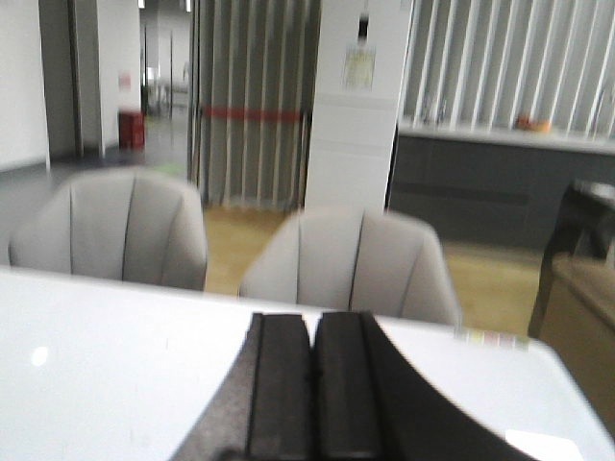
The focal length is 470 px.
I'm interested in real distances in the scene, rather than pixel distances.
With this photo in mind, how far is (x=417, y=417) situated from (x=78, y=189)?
1321 mm

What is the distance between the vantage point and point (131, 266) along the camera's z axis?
1273mm

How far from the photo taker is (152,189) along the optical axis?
1268mm

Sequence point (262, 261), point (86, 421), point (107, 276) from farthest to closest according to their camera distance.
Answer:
point (107, 276)
point (262, 261)
point (86, 421)

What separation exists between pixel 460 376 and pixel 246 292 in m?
0.473

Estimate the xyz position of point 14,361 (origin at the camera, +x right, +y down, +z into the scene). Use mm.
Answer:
(-440, 216, 725)

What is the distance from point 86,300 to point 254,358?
935mm

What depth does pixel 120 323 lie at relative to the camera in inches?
33.60

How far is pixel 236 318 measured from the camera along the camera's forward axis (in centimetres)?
89.6

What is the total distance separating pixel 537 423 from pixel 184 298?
65.2cm

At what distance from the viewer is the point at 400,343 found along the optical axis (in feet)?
2.826

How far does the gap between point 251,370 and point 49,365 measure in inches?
30.08

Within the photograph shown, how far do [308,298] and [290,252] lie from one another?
0.382 ft

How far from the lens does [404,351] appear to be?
2.756 feet

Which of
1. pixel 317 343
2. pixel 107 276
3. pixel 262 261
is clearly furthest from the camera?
pixel 107 276

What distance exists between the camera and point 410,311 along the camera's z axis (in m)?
1.021

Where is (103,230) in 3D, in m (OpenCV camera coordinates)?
(-0.533, 0.028, 1.262)

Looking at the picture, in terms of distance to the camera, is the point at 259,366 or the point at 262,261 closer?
the point at 259,366

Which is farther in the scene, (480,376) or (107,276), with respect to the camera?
(107,276)

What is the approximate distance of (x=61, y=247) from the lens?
4.014 ft

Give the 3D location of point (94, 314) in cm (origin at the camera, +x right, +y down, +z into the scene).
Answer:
(-38.5, 17.4, 87.5)

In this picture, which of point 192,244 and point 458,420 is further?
point 192,244

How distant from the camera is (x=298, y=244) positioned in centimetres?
110.6
